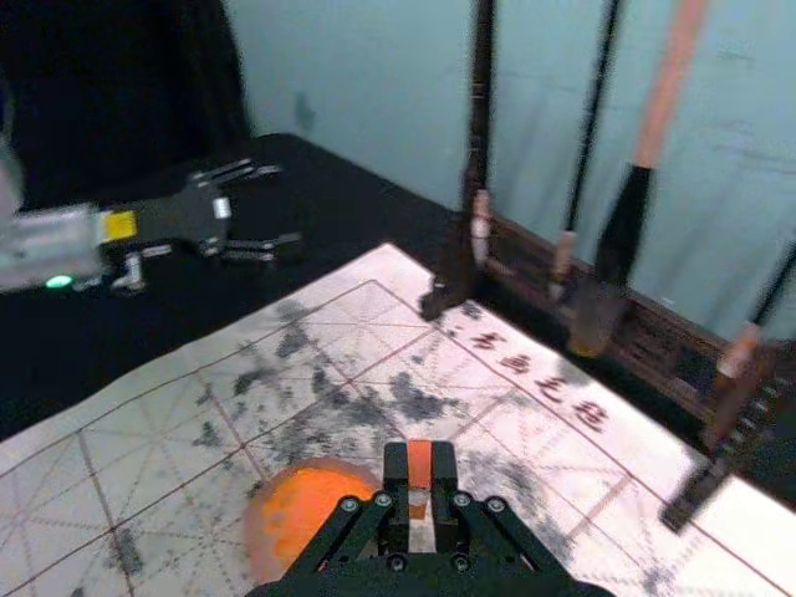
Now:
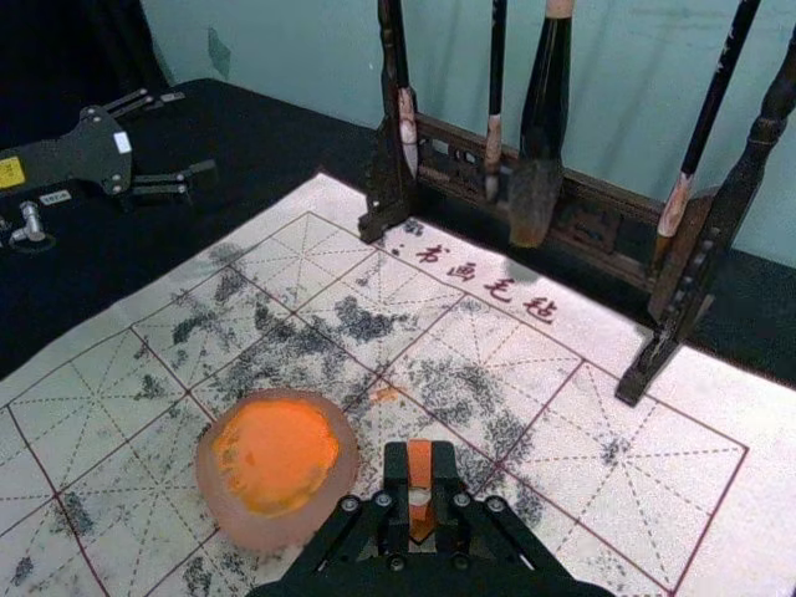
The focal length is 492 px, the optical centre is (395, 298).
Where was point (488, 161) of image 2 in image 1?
[556, 269]
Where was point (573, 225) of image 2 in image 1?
[633, 343]
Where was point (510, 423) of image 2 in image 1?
[550, 530]
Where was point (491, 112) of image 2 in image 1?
[565, 228]
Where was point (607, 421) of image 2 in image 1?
[650, 545]
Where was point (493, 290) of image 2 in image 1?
[544, 387]
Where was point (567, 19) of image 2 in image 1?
[651, 169]
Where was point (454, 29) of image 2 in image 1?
[533, 131]
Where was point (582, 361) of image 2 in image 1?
[629, 477]
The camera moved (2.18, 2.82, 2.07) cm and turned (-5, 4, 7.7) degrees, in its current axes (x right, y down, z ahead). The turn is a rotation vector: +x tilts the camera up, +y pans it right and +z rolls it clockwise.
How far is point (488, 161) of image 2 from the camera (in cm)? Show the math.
Match in image 1: (556, 269)
Lens distortion: small
Corrected for the turn = (556, 269) rotated by (5, -4, -7.7) degrees = (512, 208)
Parallax in y = 208 − 161 = 47 px
Pixels from centre = 208 − 298 = -90 px
Depth = (focal length × move down − pixels from centre × move ahead) ÷ parallax = (492 × 2.82 − (-90) × 2.07) ÷ 47 = (1387.44 − (-186.3)) ÷ 47 = 1573.74 ÷ 47 = 33.5 cm
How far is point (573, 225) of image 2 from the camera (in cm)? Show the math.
Match in image 1: (633, 343)
Lens distortion: small
Corrected for the turn = (633, 343) rotated by (5, -4, -7.7) degrees = (593, 270)
Parallax in y = 270 − 225 = 45 px
Pixels from centre = 270 − 298 = -28 px
Depth = (focal length × move down − pixels from centre × move ahead) ÷ parallax = (492 × 2.82 − (-28) × 2.07) ÷ 45 = (1387.44 − (-57.96)) ÷ 45 = 1445.4 ÷ 45 = 32.1 cm
